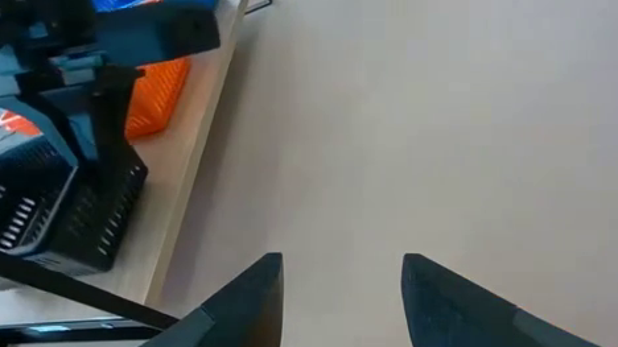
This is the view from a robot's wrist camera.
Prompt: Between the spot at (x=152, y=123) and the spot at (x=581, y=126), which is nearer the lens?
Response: spot at (x=581, y=126)

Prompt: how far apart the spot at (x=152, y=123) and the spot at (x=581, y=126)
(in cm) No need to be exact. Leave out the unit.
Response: 34

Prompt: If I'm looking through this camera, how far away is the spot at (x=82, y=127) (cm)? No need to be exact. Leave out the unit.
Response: 26

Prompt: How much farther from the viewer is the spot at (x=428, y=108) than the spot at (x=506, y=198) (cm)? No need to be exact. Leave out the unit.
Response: 8

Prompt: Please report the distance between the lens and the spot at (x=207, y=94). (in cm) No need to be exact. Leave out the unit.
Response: 40

